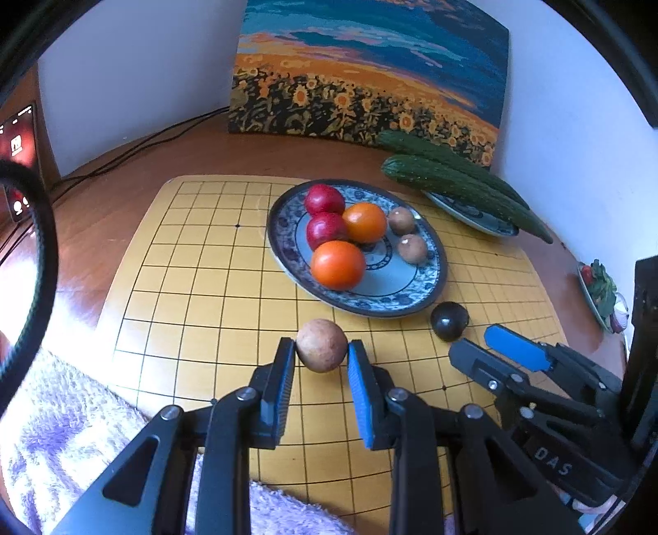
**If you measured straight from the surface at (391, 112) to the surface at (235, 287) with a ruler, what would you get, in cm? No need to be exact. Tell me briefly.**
Measured in 3D, the distance from the surface at (391, 112) to the surface at (235, 287) is 36 cm.

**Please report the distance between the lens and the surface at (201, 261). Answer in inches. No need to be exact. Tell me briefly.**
Relative to the camera, the surface at (201, 261) sits at a depth of 7 in.

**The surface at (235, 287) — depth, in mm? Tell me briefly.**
The depth of the surface at (235, 287) is 161 mm.

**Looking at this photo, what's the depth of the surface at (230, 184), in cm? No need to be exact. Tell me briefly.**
Measured from the camera, the surface at (230, 184) is 23 cm away.

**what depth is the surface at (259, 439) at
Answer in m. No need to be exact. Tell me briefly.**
In camera coordinates, the surface at (259, 439) has a depth of 0.06 m.

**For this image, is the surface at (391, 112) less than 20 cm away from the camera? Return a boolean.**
False

